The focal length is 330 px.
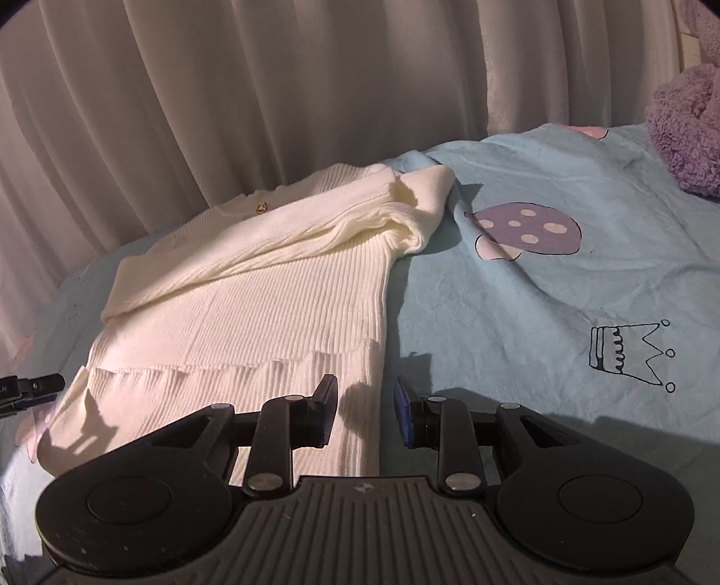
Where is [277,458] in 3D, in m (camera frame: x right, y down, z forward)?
(-0.019, 0.033, 0.064)

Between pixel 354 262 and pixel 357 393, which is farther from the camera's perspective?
pixel 354 262

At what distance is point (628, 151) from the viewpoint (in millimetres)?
284

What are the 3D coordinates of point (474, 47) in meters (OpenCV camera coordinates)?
(0.160, -0.379, 0.371)

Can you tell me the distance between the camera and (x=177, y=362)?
0.794 feet

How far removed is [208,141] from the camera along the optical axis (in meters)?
0.465

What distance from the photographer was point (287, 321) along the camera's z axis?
0.238 metres

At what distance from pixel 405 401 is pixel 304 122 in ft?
1.632

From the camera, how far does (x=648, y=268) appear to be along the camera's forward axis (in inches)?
6.43

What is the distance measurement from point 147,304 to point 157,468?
1.154ft

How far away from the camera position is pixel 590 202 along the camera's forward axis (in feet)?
0.794

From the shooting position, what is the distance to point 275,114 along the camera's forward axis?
1.496 feet

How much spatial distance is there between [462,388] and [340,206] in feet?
0.662

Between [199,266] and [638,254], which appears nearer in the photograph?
[638,254]

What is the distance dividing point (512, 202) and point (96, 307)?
0.581 m

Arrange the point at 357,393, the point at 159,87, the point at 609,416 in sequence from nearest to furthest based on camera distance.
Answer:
the point at 609,416 < the point at 357,393 < the point at 159,87

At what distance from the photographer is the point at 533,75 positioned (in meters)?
0.379
